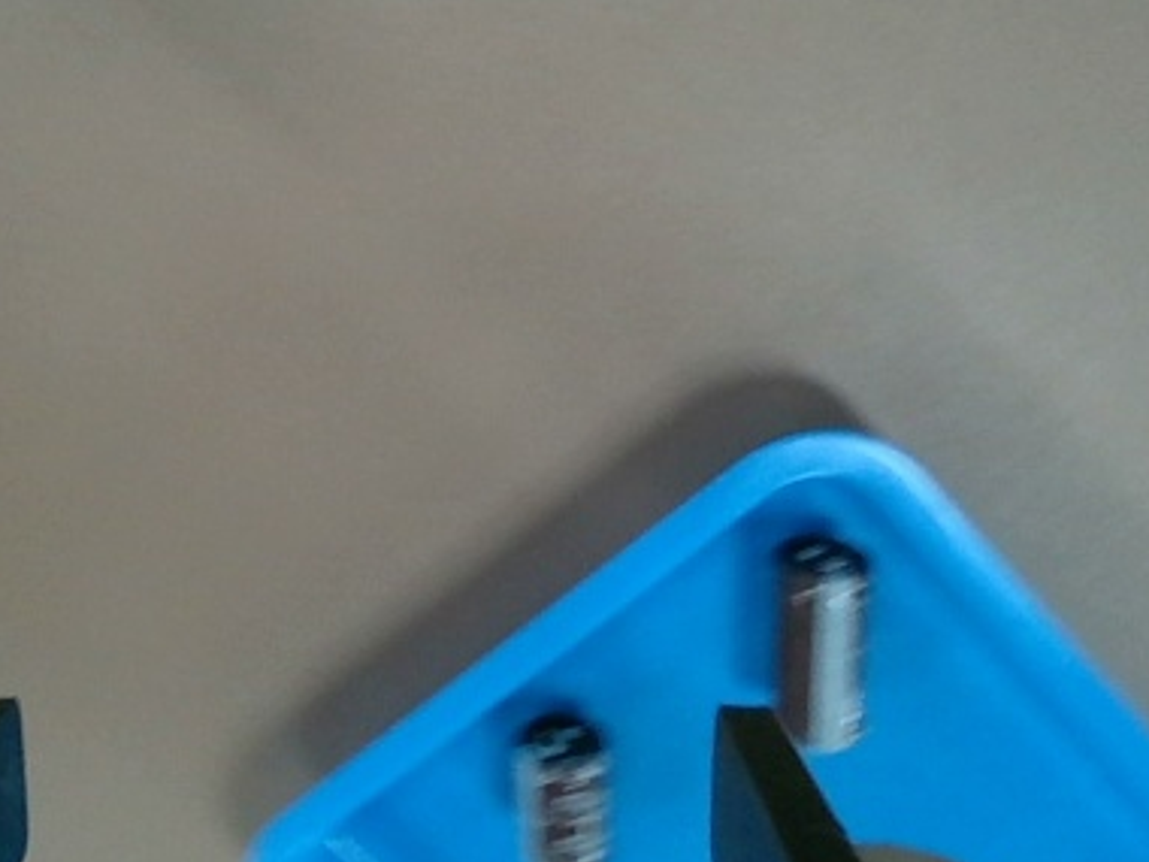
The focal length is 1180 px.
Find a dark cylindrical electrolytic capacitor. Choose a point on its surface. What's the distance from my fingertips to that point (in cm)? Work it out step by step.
Where the fingertips would meet: pixel (368, 767), depth: about 16.4 cm
Dark cylindrical electrolytic capacitor: pixel (826, 576), depth: about 34.6 cm
Forward = object depth - fingertip depth = 34.6 - 16.4 = 18.2 cm
Right of the fingertips: about 12.4 cm
Down from the fingertips: about 1.2 cm
Distance = sqrt(forward^2 + right^2 + down^2) = sqrt(18.2^2 + 12.4^2 + 1.2^2) = 22.1 cm
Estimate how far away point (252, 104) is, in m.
0.346
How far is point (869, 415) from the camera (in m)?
0.363
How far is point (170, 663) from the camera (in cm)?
40.3
